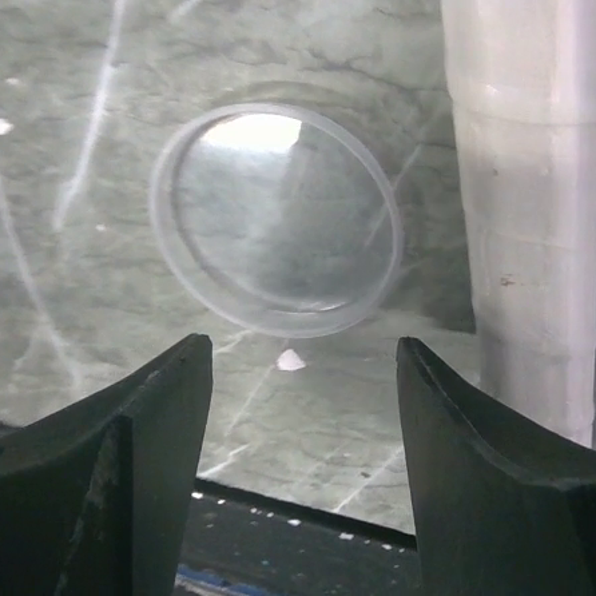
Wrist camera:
[request] is the long white tube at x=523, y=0 left of the jaws
Format: JSON
[reply] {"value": false}
